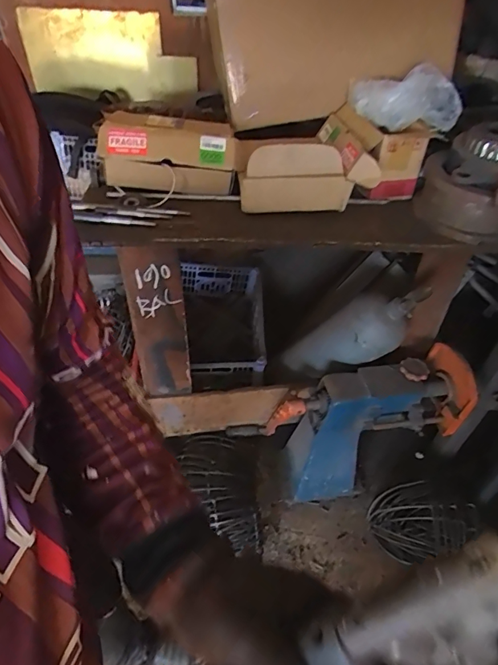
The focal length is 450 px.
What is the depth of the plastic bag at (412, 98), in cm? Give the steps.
Endpoints: (348, 100), (461, 100)
Actual size ≈ 23.7 cm
Apparent size = 461 - 348 = 113 px
Distance = focal length · actual size / apparent size = 450 · 23.7 / 113 = 94.4 cm
